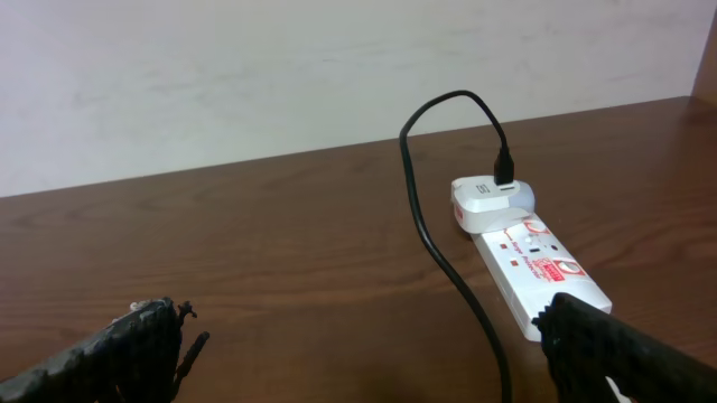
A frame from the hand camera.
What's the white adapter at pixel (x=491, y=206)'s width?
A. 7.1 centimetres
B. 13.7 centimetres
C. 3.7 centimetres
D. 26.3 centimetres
A
